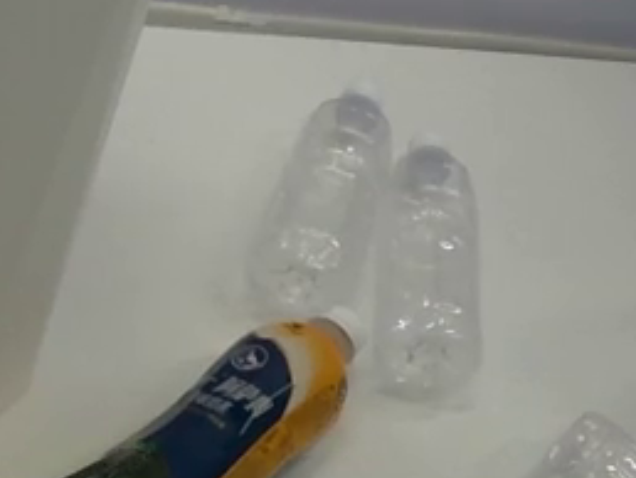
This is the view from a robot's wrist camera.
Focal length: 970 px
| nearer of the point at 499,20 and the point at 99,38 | The point at 99,38. |
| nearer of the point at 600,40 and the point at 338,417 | The point at 338,417. |
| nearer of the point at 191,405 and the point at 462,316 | The point at 191,405. |
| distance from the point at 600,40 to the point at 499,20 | 13.6 centimetres. |
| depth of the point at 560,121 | 82.8 centimetres. |
